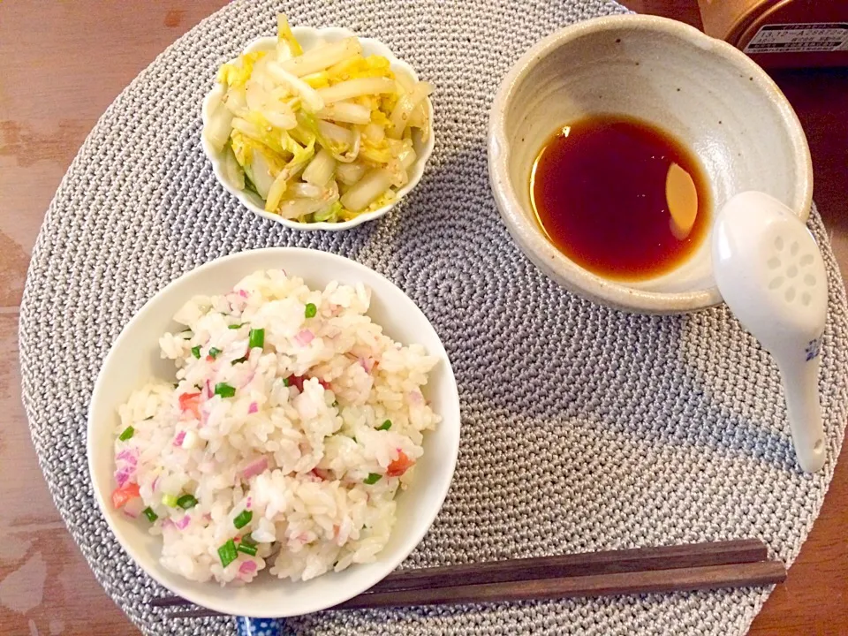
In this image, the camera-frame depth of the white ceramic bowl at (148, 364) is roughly 33.7 centimeters.
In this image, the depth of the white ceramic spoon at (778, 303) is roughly 31.2 centimeters.
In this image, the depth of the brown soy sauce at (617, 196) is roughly 38.2 centimeters.
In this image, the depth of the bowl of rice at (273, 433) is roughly 31.0 centimeters.
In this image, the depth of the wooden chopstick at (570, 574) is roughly 34.4 centimeters.
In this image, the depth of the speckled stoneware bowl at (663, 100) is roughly 37.8 centimeters.
